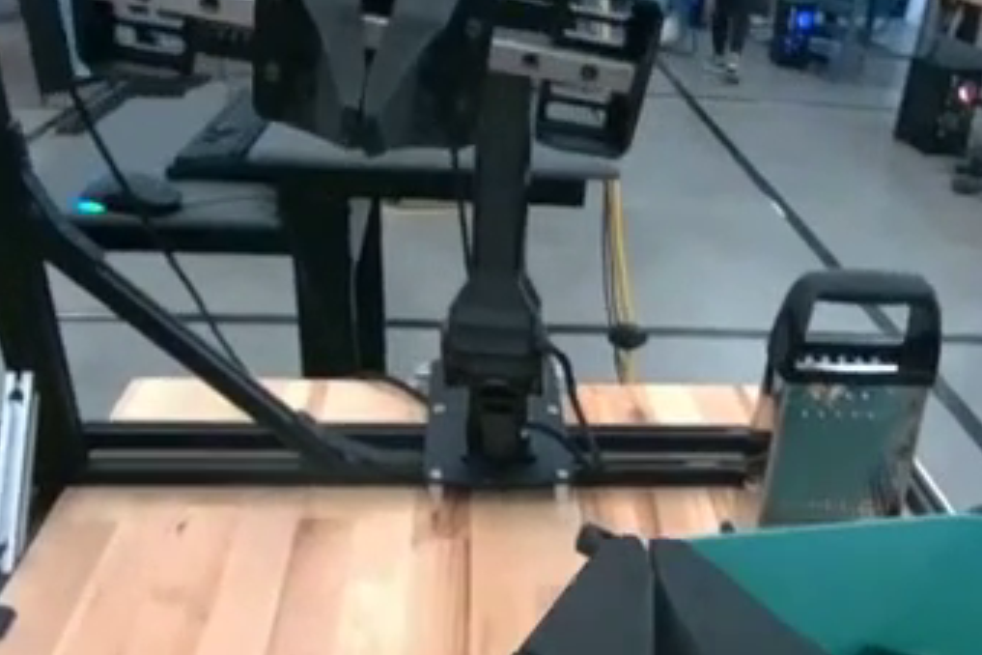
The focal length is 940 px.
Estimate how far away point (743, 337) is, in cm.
318.9
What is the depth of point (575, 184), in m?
1.197
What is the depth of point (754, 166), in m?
5.031
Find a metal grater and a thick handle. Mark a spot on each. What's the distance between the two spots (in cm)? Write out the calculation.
Metal grater: at (844, 384), depth ≈ 65.9 cm
Thick handle: at (829, 285), depth ≈ 63.7 cm
Difference across the image ≈ 6.8 cm
Depth difference = 65.9 − 63.7 = 2.2 cm
Straight-line distance = √(difference across the image² + depth difference²) = √(6.8² + 2.2²) = 7.1 cm
